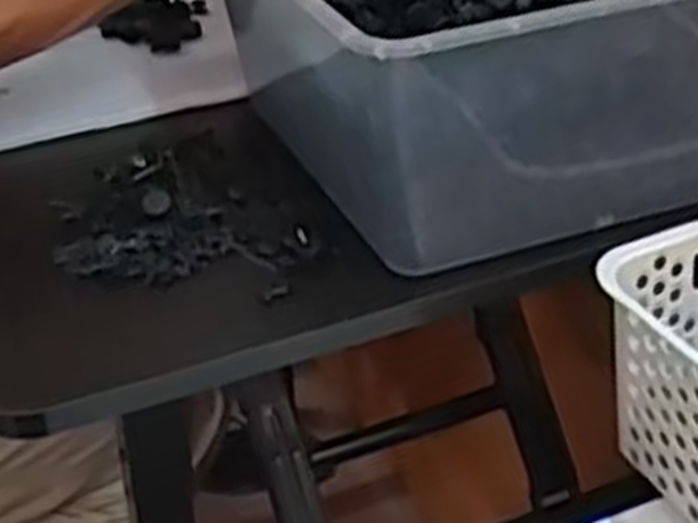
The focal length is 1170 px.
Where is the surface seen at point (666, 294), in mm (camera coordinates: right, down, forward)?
(166, 17, 628)

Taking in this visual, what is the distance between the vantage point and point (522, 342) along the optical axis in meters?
0.76

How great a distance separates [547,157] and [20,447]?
400mm

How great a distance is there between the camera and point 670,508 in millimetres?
611

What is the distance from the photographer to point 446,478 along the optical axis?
1.49 meters

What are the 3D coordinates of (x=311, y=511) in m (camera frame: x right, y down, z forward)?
(-0.024, 0.158, 0.758)

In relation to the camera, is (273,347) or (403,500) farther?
(403,500)

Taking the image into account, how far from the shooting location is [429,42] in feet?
1.70

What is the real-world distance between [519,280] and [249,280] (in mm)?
142

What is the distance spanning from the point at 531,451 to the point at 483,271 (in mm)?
205

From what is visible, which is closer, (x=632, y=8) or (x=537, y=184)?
(x=632, y=8)

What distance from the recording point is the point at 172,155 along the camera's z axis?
717 millimetres

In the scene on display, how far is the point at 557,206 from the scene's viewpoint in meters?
0.66

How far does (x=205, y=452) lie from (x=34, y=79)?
30.6 cm

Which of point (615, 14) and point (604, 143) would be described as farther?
point (604, 143)

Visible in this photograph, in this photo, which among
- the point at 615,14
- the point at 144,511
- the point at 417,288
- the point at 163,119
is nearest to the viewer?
the point at 615,14

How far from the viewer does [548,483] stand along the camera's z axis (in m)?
0.78

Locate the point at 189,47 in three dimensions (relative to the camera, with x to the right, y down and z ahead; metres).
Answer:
(-0.119, -0.161, 0.864)

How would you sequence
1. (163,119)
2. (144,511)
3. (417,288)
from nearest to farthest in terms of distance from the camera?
(417,288), (163,119), (144,511)

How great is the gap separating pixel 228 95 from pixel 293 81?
0.159 ft

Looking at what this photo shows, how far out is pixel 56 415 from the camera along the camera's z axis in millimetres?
534

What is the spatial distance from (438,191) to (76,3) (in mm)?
258

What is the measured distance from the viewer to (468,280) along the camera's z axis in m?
0.62
